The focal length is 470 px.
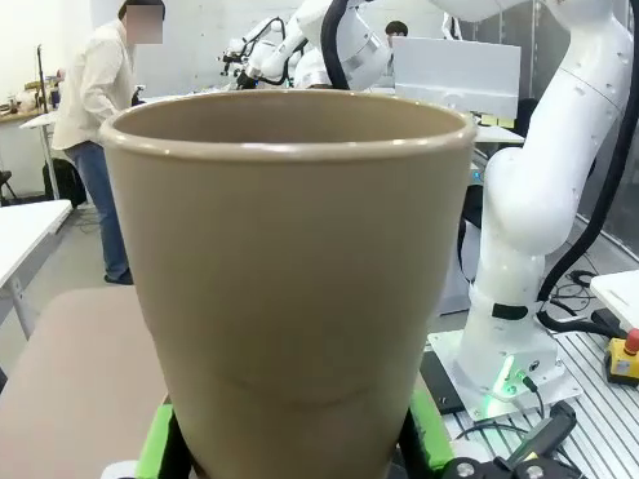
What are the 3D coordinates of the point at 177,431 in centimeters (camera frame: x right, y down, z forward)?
(-3.8, 5.2, 11.6)

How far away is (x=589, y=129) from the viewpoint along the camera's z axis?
53.6 cm

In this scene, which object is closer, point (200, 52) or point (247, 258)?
point (247, 258)

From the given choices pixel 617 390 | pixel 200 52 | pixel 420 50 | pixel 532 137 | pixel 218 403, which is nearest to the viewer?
pixel 218 403

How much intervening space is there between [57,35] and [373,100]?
4.421m

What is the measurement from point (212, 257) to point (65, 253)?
3.290 meters

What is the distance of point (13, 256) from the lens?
932mm

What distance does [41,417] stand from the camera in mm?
505

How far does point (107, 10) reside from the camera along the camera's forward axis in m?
3.326

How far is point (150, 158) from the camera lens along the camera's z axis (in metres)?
0.065

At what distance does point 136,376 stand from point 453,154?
62.1 centimetres

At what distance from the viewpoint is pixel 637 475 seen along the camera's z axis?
0.548m

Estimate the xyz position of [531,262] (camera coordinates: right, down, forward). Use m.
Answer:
(0.322, 0.033, 0.662)

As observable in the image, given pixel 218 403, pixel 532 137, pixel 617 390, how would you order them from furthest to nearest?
pixel 617 390, pixel 532 137, pixel 218 403

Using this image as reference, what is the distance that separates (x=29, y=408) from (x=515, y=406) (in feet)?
2.430

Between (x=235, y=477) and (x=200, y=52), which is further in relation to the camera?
(x=200, y=52)

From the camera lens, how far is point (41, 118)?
2.798m

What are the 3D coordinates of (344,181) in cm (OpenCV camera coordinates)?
(0.3, -0.8, 6.4)

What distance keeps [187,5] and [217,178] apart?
15.074ft

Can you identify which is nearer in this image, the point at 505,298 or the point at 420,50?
the point at 505,298

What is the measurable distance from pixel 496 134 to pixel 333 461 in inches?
88.08

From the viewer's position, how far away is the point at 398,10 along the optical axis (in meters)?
4.129

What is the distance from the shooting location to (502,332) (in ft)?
2.295
